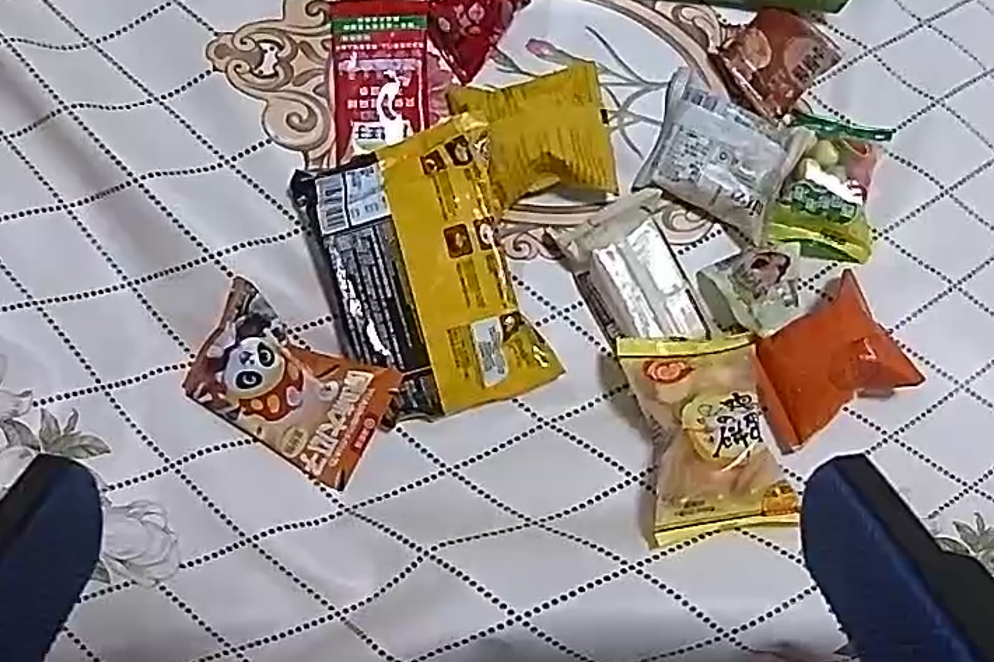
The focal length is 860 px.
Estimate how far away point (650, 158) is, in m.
0.457
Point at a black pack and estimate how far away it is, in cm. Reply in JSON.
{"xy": [353, 276], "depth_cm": 43.5}
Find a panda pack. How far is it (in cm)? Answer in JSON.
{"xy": [287, 402], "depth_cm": 41.9}
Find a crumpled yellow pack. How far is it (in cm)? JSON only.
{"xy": [542, 136], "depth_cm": 45.8}
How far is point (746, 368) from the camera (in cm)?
41.9
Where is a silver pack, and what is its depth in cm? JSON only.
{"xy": [637, 276], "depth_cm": 43.3}
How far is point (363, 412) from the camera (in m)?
0.418
